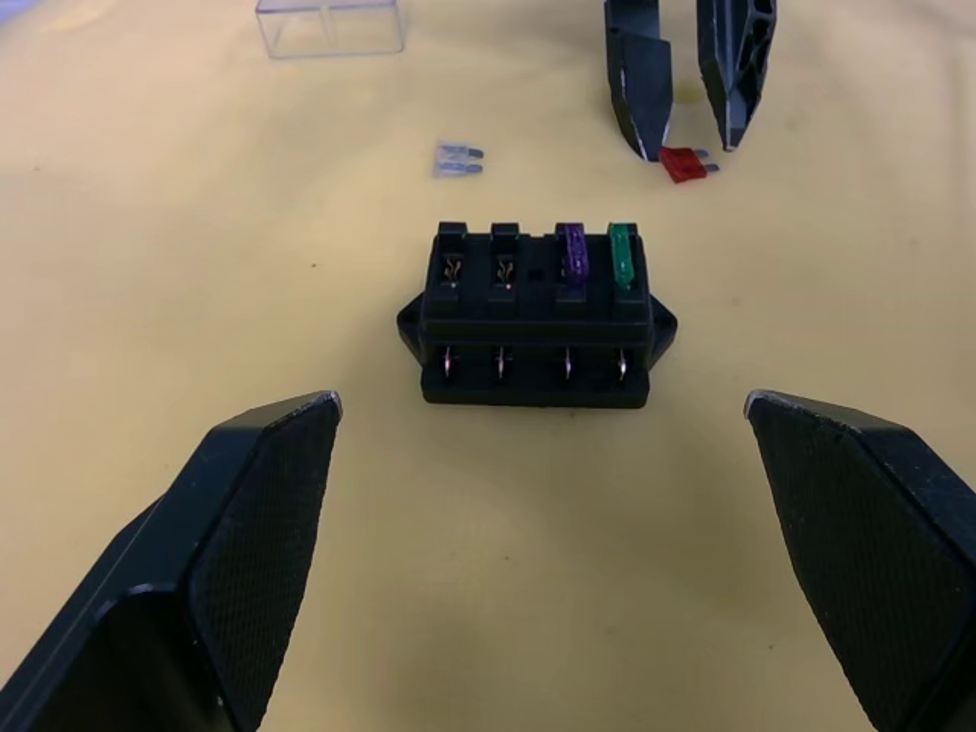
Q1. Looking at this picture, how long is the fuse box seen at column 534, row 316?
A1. 3.3 inches

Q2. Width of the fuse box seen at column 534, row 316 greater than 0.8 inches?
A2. yes

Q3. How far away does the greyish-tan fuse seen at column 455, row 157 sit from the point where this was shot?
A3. 9.5 inches

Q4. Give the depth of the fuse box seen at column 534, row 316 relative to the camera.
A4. 6.3 inches

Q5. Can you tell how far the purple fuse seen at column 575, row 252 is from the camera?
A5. 6.3 inches

